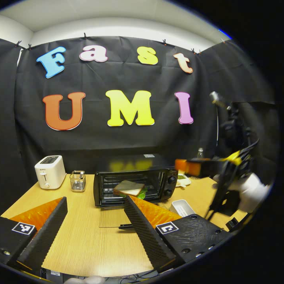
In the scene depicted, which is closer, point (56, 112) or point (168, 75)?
point (56, 112)

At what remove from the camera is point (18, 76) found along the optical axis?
1.495ft

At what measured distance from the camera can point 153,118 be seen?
86.1 cm

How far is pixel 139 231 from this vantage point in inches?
3.48

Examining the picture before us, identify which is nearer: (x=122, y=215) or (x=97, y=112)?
(x=122, y=215)

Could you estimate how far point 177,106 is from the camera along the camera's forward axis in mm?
886

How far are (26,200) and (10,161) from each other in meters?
0.41

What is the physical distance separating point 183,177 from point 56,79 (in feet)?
3.49

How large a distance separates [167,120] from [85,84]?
2.046 ft

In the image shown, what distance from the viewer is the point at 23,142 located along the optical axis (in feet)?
1.88

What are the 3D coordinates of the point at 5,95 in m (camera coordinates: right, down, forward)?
(-0.807, -0.369, 0.377)

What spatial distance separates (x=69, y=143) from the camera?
68.2 centimetres

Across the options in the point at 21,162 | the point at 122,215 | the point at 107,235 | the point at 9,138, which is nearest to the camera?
the point at 107,235

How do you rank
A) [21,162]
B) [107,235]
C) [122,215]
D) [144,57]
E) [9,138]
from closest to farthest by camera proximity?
[107,235], [122,215], [9,138], [21,162], [144,57]

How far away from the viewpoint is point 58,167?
507 millimetres

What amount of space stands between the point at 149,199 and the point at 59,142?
25.23 inches

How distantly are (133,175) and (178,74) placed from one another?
915 mm

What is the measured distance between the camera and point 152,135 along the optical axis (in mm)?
852

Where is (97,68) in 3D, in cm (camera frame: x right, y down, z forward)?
(-25.4, -58.7, 69.2)

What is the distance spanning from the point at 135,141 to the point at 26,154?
2.584 feet

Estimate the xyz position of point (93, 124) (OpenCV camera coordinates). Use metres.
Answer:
(-0.295, -0.130, 0.733)

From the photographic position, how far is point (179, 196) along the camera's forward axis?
53.0 centimetres

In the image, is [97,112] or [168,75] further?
[168,75]
